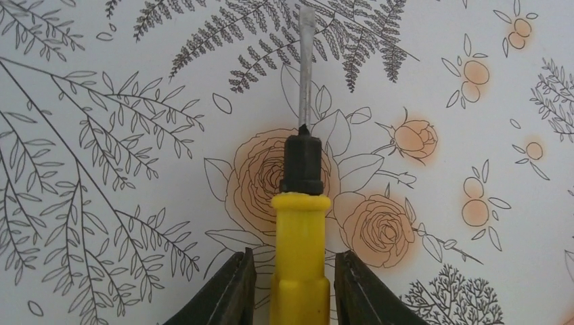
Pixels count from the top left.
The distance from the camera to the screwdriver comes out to 9 centimetres.
